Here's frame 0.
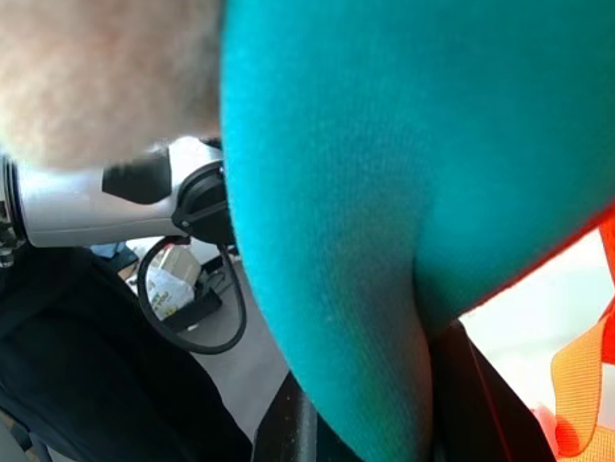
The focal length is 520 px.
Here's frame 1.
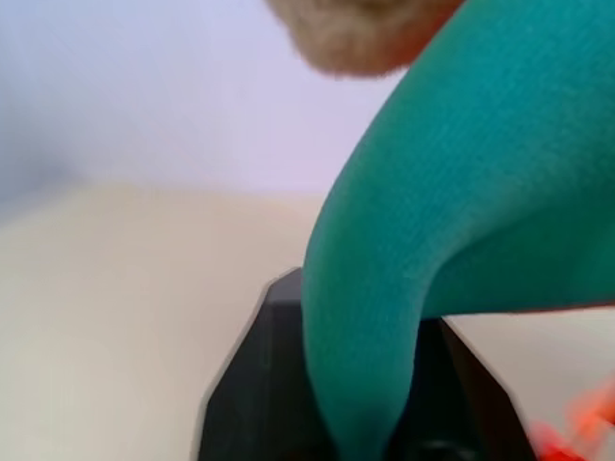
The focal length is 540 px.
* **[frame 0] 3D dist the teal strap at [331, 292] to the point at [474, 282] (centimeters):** 1.9
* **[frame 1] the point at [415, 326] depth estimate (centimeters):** 6.0
